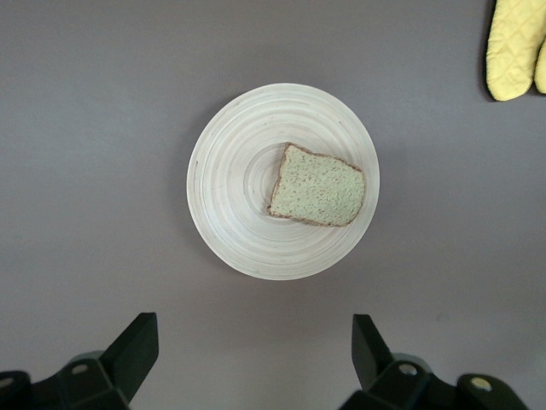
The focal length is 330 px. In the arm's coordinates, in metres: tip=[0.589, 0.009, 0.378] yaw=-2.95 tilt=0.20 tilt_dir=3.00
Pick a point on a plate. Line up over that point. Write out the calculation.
Plate: pixel (237, 151)
Where the gripper would land: (225, 214)
Offset right in the image: about 0.022 m
Offset up in the image: about 0.096 m
Image right, in the arm's axes = (cos(yaw), sin(yaw)) = (cos(-2.95), sin(-2.95)) = (-0.982, -0.190)
Image up, in the arm's axes = (-sin(yaw), cos(yaw)) = (0.190, -0.982)
Move = offset right * image right + offset up * image up = 0.022 * (-0.982, -0.190) + 0.096 * (0.190, -0.982) = (-0.003, -0.098) m
Goal = tip + move = (0.589, 0.009) + (-0.003, -0.098) = (0.586, -0.089) m
Distance to move = sqrt((-0.003)^2 + (-0.098)^2) = 0.098 m
Lined up already (within 0.02 m)? 0.098 >= 0.02, so no
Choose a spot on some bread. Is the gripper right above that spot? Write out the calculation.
Bread: pixel (319, 190)
Where the gripper would land: (225, 214)
Offset right in the image: about 0.147 m
Offset up in the image: about 0.034 m
Image right, in the arm's axes = (cos(yaw), sin(yaw)) = (cos(-2.95), sin(-2.95)) = (-0.982, -0.190)
Image up, in the arm's axes = (-sin(yaw), cos(yaw)) = (0.190, -0.982)
Move = offset right * image right + offset up * image up = 0.147 * (-0.982, -0.190) + 0.034 * (0.190, -0.982) = (-0.138, -0.061) m
Goal = tip + move = (0.589, 0.009) + (-0.138, -0.061) = (0.451, -0.052) m
Distance to move = sqrt((-0.138)^2 + (-0.061)^2) = 0.151 m
Lined up (within 0.02 m)? 0.151 >= 0.02, so no
